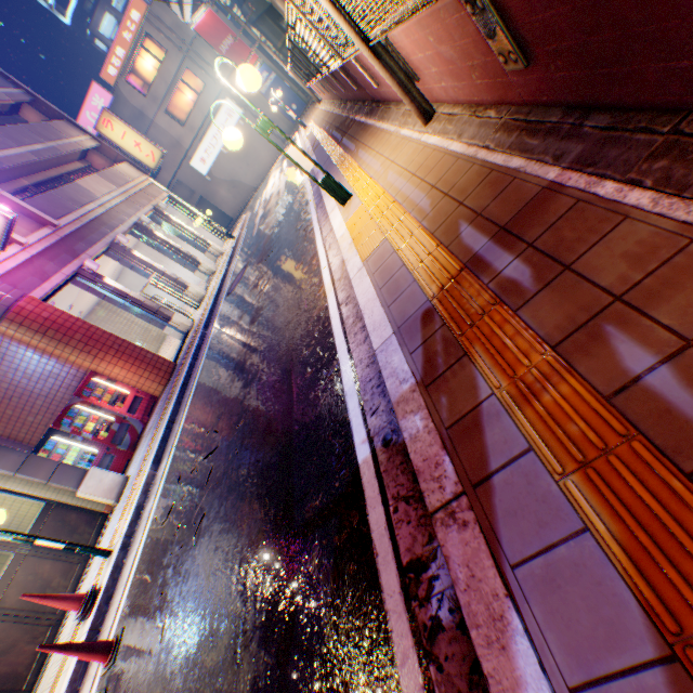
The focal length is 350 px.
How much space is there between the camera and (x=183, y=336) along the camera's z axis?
14430 millimetres

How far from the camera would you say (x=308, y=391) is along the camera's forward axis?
3881 millimetres

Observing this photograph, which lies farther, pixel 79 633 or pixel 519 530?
pixel 79 633

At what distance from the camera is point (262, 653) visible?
2.44 metres

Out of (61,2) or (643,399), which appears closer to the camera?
(643,399)

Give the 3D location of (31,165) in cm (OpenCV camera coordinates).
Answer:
(-1392, -803, 1534)

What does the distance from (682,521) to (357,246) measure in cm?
378

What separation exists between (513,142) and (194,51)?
3246cm

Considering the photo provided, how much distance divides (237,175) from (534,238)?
33.6 meters

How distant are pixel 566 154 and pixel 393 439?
2.17m

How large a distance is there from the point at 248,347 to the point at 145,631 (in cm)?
434

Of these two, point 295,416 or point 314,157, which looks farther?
point 314,157

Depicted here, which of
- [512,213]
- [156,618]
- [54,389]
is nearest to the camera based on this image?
[512,213]

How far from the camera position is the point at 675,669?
3.04 ft

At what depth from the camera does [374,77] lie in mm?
5938

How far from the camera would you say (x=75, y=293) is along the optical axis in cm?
1476

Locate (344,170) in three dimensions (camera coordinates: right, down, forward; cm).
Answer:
(-3, -350, 689)

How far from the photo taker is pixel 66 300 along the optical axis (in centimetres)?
1405

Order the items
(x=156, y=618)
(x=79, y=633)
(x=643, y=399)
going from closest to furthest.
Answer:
(x=643, y=399) < (x=156, y=618) < (x=79, y=633)

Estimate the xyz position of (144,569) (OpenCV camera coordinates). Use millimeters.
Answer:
(-3010, 3316, 5164)

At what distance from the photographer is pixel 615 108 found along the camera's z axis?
2008 millimetres

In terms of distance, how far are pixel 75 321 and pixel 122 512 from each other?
21.5 feet

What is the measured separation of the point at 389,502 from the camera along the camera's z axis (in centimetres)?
221
